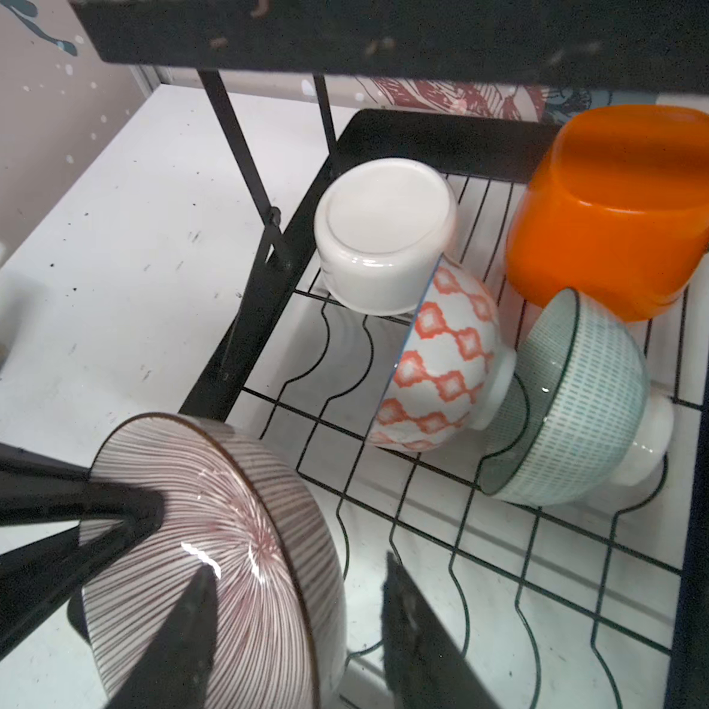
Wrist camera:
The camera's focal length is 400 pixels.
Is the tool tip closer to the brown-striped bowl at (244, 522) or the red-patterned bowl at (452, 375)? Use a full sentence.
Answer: Of the brown-striped bowl at (244, 522) and the red-patterned bowl at (452, 375), the one closer to the gripper's fingertips is the brown-striped bowl.
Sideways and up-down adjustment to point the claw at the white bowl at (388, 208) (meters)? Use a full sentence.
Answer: Depth aside, aligning with the white bowl at (388, 208) needs a move of 0.07 m to the right and 0.04 m up.
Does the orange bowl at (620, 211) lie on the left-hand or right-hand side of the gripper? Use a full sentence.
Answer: Relative to the end effector, the orange bowl at (620, 211) falls on the right.
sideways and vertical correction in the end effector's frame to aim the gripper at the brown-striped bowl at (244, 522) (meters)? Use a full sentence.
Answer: To center the brown-striped bowl at (244, 522) on the tool axis, the gripper moves 0.02 m to the left and 0.04 m down.
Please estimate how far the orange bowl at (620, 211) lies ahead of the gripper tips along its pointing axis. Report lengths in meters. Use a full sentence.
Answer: The gripper's remaining advance to be level with the orange bowl at (620, 211) is 0.16 m.
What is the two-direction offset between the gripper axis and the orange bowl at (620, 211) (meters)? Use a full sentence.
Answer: In the gripper's own frame, pointing the fingers straight at the orange bowl at (620, 211) calls for a shift of 0.17 m to the right and 0.05 m up.
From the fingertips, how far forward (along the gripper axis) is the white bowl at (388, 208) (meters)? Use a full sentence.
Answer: Measured along the approach axis, the fingertips are short of the white bowl at (388, 208) by 0.24 m.
